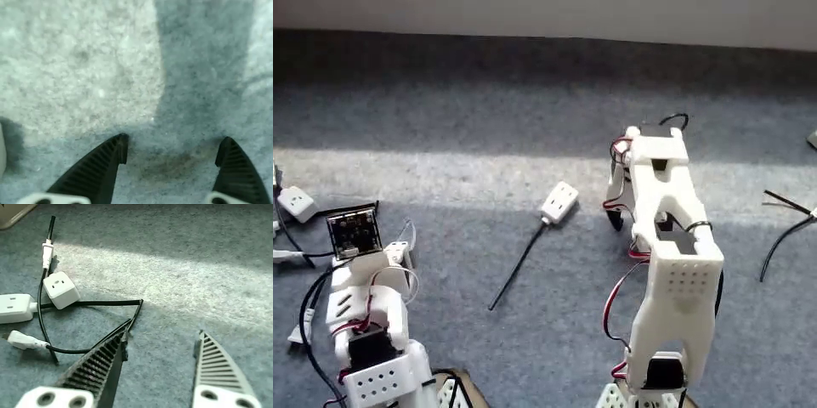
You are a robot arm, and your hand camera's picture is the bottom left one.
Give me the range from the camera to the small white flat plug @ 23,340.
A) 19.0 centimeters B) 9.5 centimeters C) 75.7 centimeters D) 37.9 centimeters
A)

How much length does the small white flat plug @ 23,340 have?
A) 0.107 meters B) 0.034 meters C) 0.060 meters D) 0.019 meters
B)

